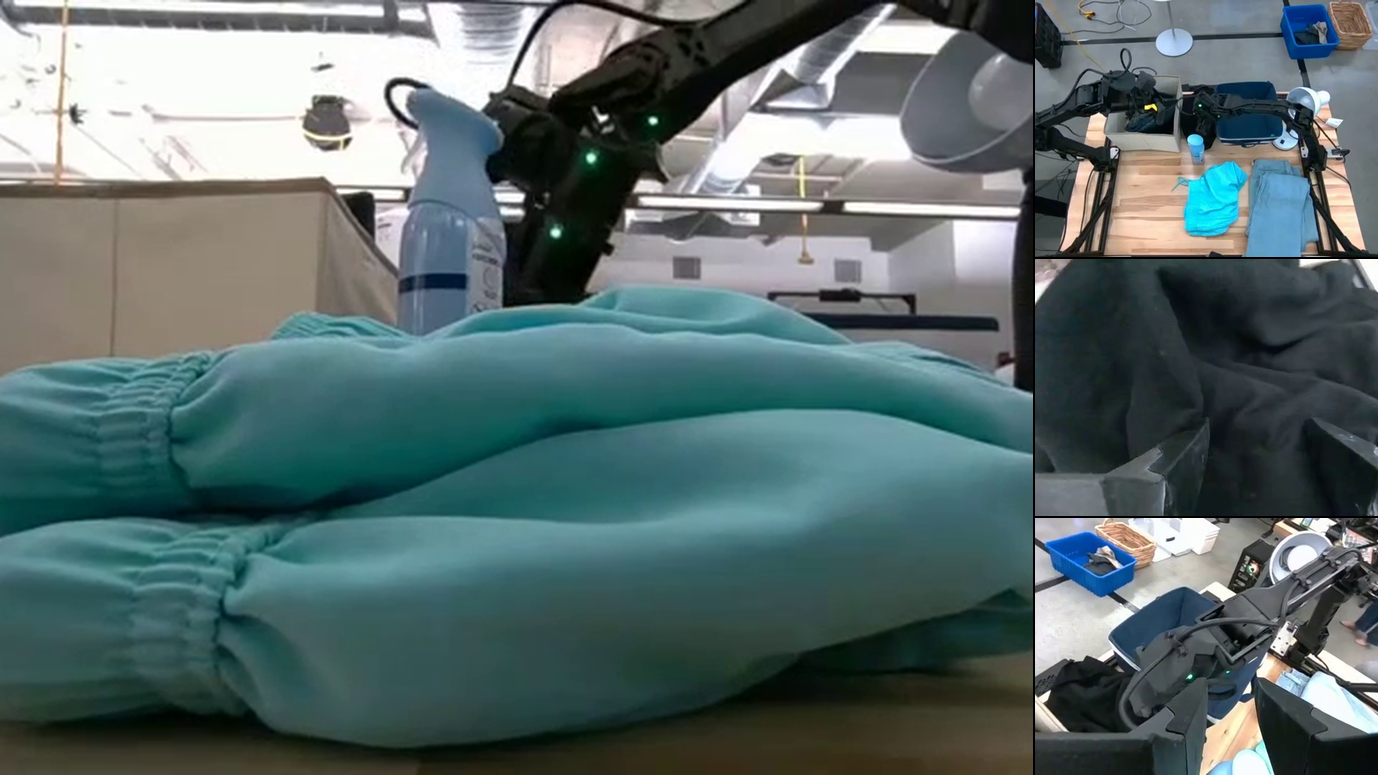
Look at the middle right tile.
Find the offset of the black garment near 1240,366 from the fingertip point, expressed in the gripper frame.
Left: 8 mm, up: 24 mm, forward: 22 mm
